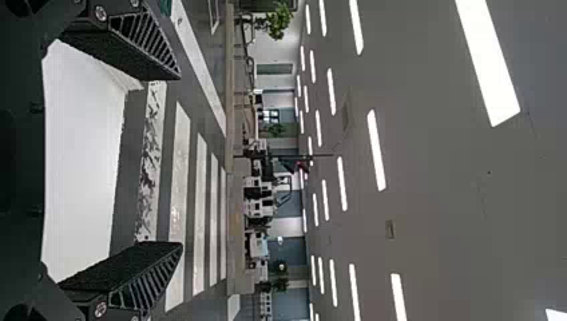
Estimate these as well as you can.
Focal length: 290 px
**Taking depth into account, what's the distance between the spot at pixel column 269, row 186 and the spot at pixel column 211, row 221? (in meters)**
5.4

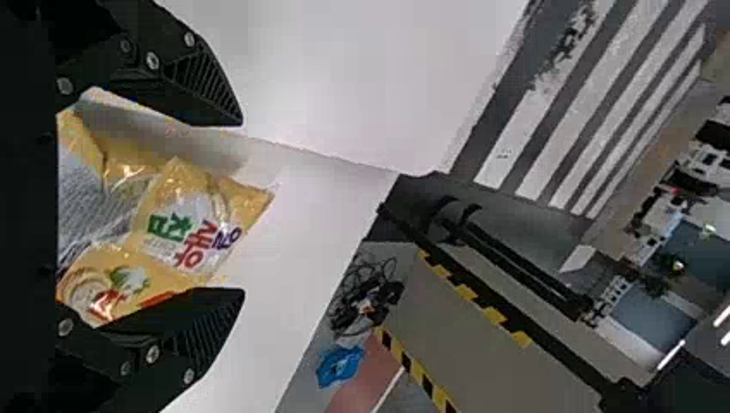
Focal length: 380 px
**Taking depth into account, what's the distance between the spot at pixel column 512, row 271 and the spot at pixel column 338, row 67? (in meters)**
1.9

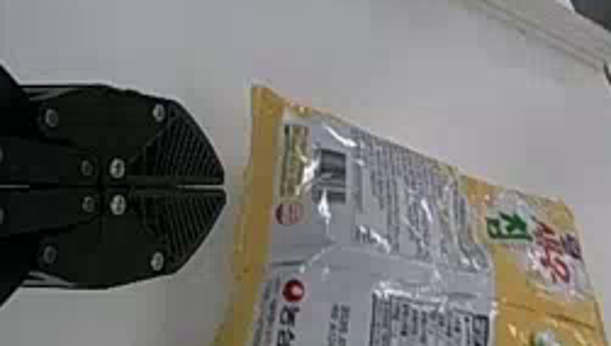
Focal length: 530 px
**Taking depth into account, what's the distance between the spot at pixel column 429, row 127 and the spot at pixel column 546, row 45? (in meters)**
0.3

